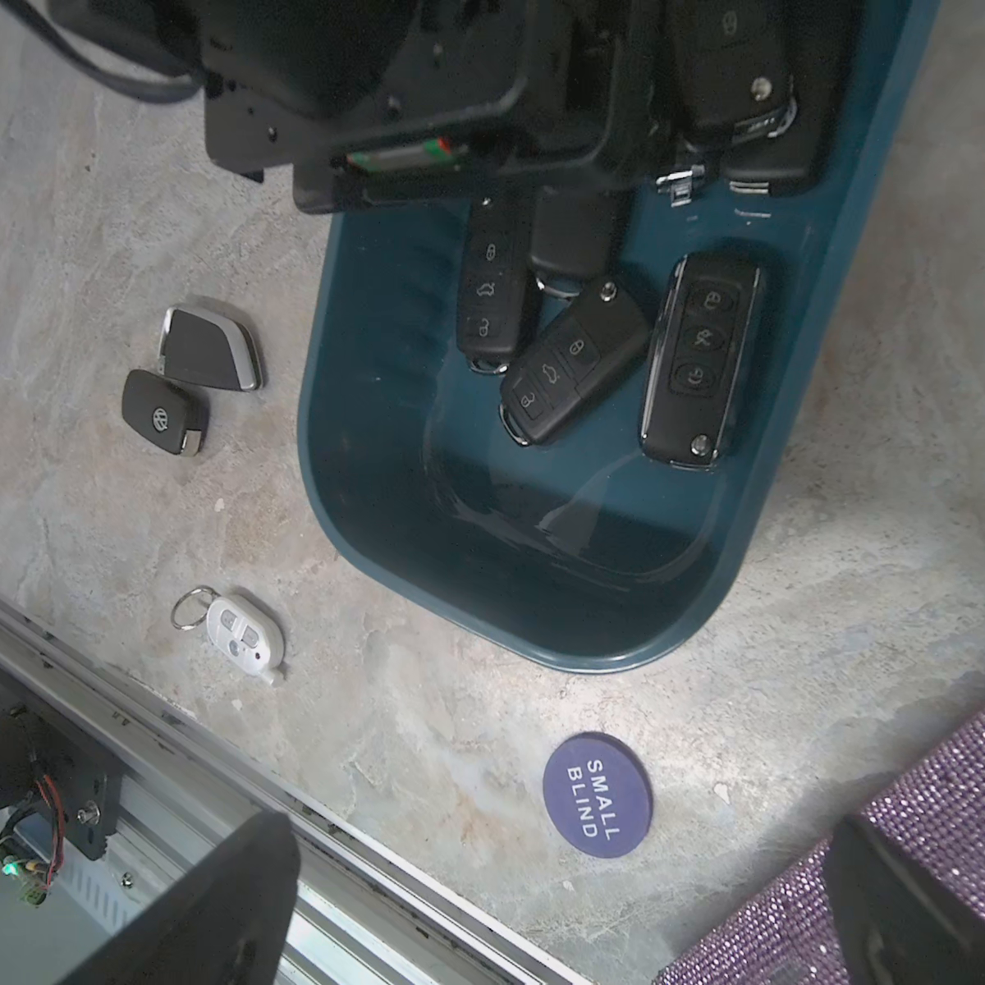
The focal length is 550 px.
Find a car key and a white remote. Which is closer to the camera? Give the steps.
Car key: at (717, 285), depth ≈ 18.7 cm
White remote: at (241, 630), depth ≈ 31.3 cm
Compare the depths: 18.7 < 31.3
Answer: car key
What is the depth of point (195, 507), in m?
0.34
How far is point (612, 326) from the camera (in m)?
0.21
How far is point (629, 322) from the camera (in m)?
0.21
